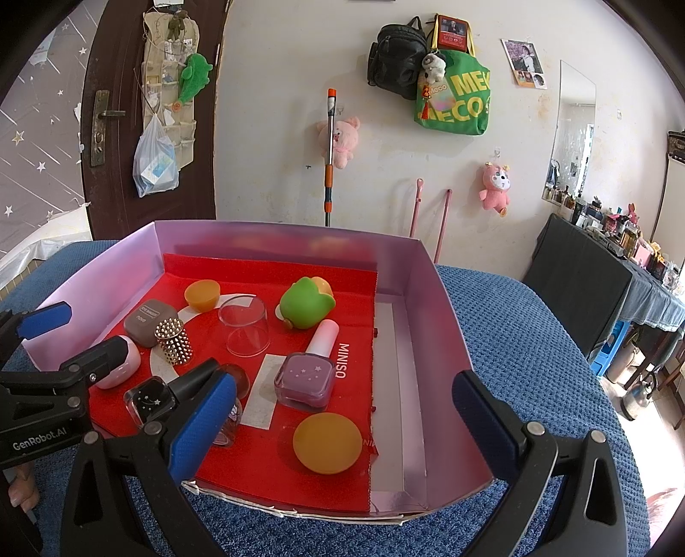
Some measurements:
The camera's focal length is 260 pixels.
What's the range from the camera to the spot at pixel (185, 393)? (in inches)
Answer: It's roughly 5.6 inches from the lens.
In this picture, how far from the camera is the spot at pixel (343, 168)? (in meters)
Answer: Maybe 1.112 meters.
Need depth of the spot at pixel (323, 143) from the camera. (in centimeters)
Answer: Roughly 100.4 centimeters.
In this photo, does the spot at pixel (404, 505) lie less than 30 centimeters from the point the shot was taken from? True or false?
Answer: True
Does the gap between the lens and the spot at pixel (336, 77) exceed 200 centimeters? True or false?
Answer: False
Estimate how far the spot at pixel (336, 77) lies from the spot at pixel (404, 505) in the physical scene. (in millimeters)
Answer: About 1327 millimeters, straight-line.
